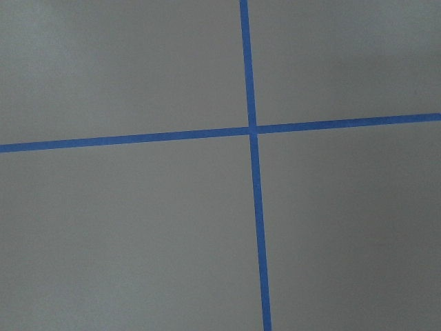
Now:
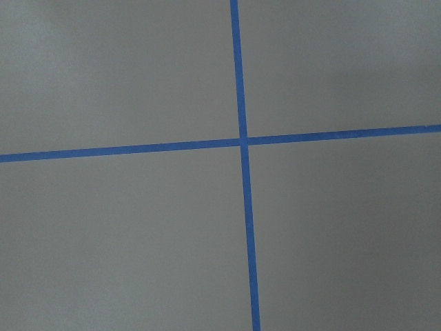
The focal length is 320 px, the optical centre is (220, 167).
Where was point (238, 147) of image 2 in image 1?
[247, 136]
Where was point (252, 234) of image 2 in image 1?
[262, 225]
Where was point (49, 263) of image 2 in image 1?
[55, 256]
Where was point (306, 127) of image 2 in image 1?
[318, 115]
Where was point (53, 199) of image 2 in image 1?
[57, 190]
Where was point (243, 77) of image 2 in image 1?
[252, 63]
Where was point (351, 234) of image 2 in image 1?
[362, 225]
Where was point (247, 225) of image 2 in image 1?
[257, 215]
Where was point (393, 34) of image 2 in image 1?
[407, 18]
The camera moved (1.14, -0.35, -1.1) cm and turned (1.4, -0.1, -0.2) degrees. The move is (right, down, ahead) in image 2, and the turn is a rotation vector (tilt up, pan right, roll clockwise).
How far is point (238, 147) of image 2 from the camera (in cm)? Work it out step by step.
In image 1: (247, 136)
Lens distortion: small
Without the rotation = (247, 136) rotated by (-1.4, 0.1, 0.2) degrees = (248, 144)
Disparity in x = 248 − 238 = 10 px
Pixels from centre = 248 − 220 = 28 px
Depth = (focal length × move right − pixels from centre × move ahead) / disparity = (320 × 1.14 − 28 × (-1.1)) / 10 = (364.8 − (-30.8)) / 10 = 395.6 / 10 = 39.6 cm
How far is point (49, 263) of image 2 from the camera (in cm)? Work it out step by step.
In image 1: (55, 256)
Lens distortion: small
Without the rotation = (55, 256) rotated by (-1.4, 0.1, 0.2) degrees = (54, 264)
Disparity in x = 54 − 49 = 5 px, too small to triangulate
Depth by eye ≈ 40.3 cm
